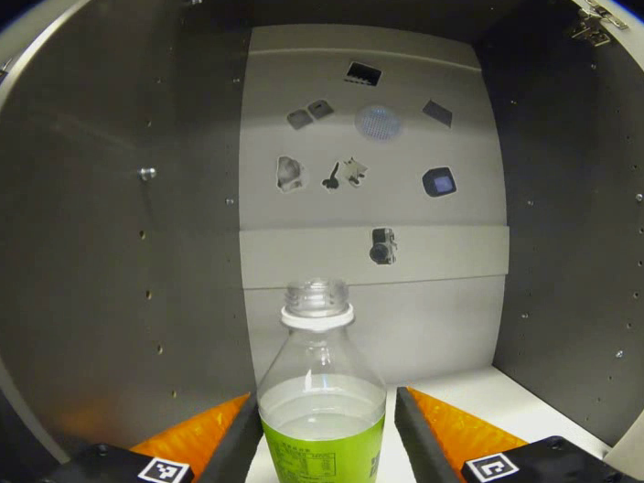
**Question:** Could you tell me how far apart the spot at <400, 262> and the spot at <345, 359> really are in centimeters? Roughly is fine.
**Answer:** 23

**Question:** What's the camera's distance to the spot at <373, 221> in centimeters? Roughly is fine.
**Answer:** 34

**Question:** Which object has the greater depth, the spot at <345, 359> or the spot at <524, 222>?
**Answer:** spot at <524, 222>

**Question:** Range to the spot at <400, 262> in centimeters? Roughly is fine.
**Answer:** 33

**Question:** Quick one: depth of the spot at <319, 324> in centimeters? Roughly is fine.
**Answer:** 11

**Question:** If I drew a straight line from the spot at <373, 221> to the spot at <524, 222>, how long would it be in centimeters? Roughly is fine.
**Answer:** 20

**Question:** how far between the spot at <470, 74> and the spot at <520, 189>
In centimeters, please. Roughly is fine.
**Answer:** 23

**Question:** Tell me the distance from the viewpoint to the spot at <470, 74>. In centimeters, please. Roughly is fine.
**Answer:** 35

